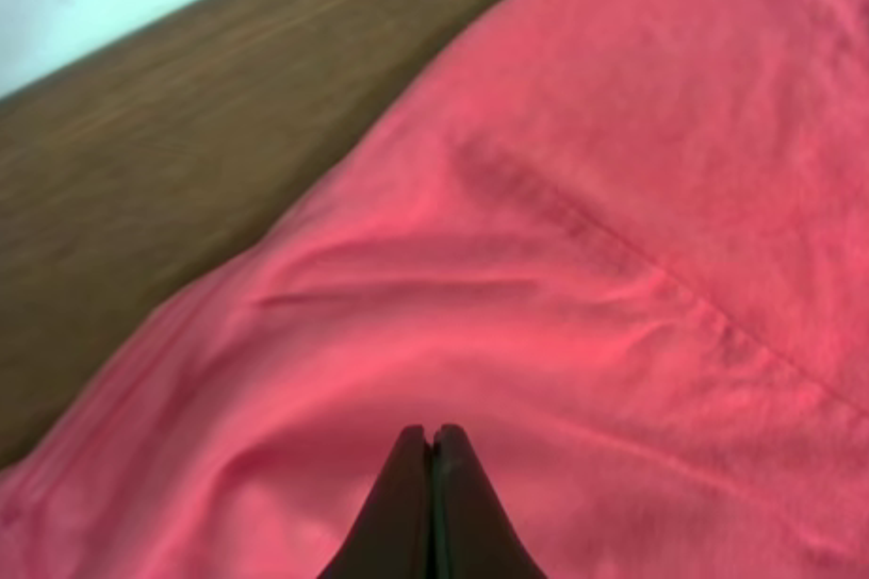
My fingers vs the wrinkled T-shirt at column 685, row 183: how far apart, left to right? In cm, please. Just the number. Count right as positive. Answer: +7.3
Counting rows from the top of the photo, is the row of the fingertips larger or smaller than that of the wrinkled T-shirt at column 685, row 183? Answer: larger
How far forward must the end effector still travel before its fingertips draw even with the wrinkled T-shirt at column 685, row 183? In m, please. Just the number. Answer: 0.099
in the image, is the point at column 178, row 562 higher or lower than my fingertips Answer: lower
